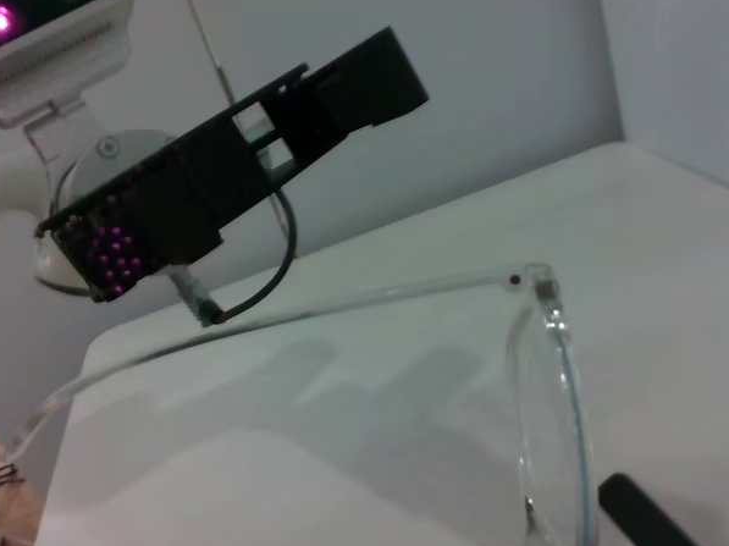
From the camera's viewpoint, the farther of point column 250, row 71 and point column 714, row 494 is point column 250, row 71.
Looking at point column 667, row 43 and point column 303, row 185, the one further back is point column 303, row 185.
In this photo, of point column 578, row 163 and point column 711, row 362, the more distant one is point column 578, row 163.
